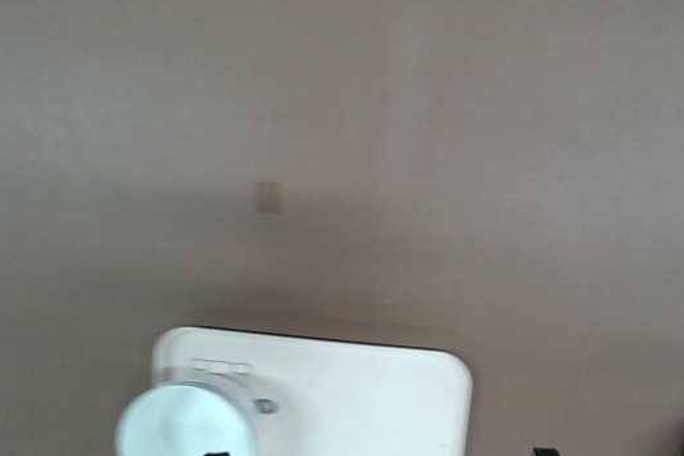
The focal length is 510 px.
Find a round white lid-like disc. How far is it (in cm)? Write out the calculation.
Position in the image: (176, 422)
Opposite edges: (117, 449), (251, 426)
Span in the image = sqrt((251 - 117)**2 + (449 - 426)**2) = 136 px
True span ~ 12.4 cm
Distance from the camera = focal length * true span / span in the image = 510 * 12.4 / 136 = 46.5 cm
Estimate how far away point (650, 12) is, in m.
0.437
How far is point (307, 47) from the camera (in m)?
0.448
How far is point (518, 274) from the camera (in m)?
0.478
